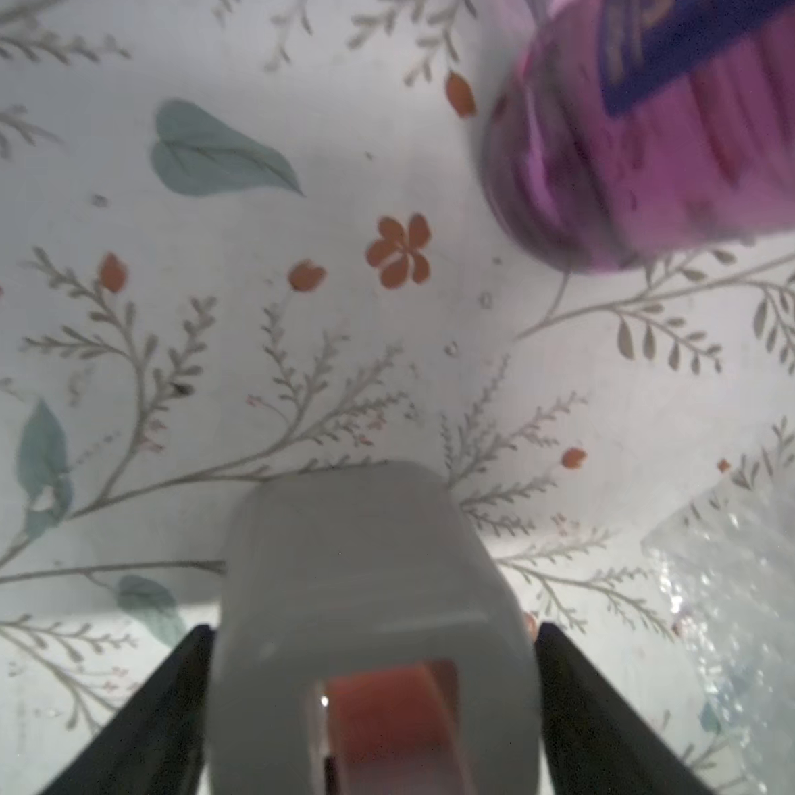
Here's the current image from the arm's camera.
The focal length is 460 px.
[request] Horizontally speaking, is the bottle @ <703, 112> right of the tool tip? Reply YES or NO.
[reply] YES
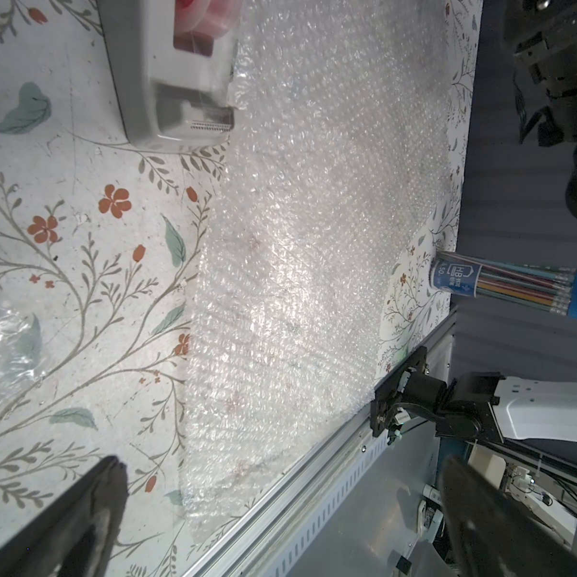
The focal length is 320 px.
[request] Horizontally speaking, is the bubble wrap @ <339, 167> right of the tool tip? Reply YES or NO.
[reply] YES
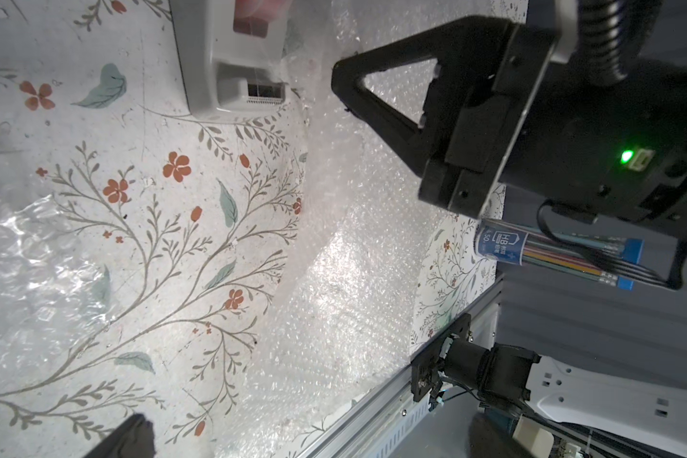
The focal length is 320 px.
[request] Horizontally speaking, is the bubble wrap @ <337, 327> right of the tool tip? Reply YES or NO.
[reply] YES
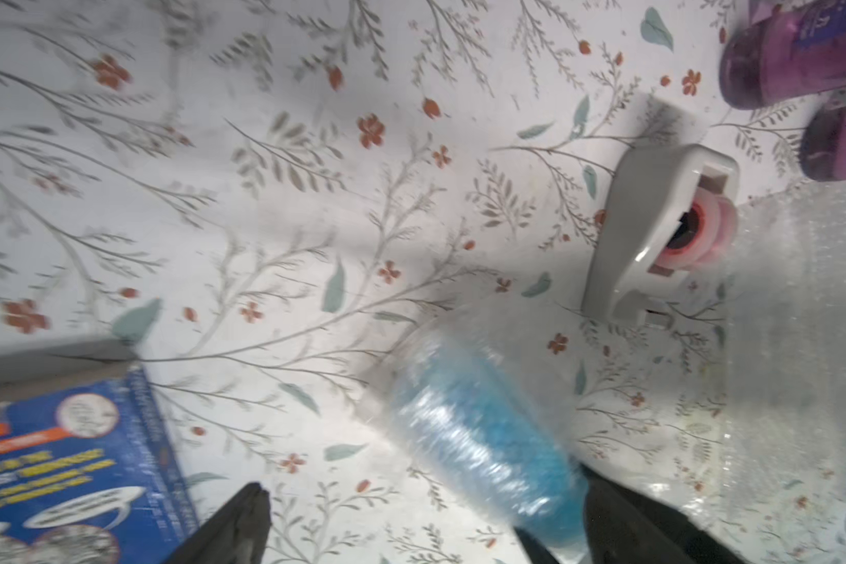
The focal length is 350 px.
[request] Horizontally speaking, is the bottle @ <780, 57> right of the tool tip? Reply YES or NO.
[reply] YES
